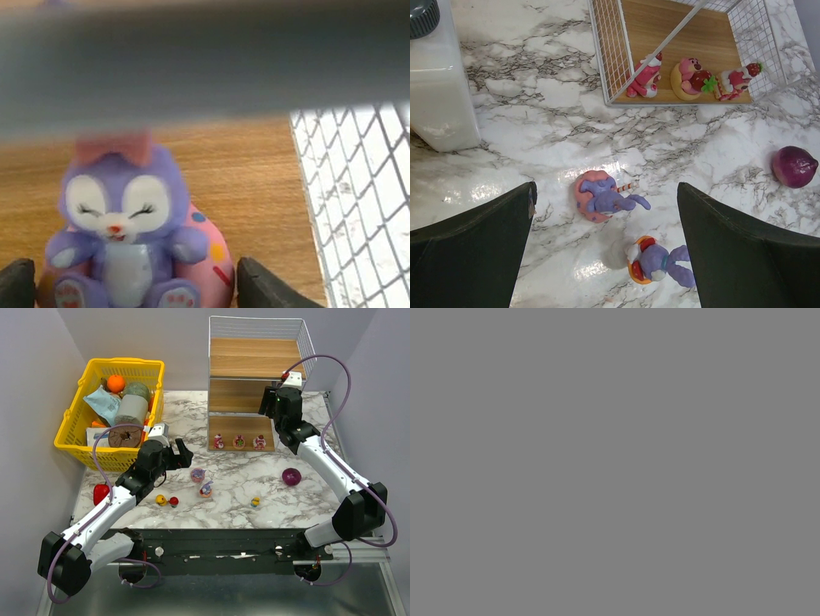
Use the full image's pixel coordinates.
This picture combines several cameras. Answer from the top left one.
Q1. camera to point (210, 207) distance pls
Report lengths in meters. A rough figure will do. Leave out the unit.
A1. 0.18

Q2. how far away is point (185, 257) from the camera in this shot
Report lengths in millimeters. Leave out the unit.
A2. 128

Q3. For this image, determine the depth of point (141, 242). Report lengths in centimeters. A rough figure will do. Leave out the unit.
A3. 12

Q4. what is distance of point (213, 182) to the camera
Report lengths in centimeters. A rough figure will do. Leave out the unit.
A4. 18

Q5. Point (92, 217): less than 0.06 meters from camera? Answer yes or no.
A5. no

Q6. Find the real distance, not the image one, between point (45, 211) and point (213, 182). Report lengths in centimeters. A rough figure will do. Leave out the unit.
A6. 6

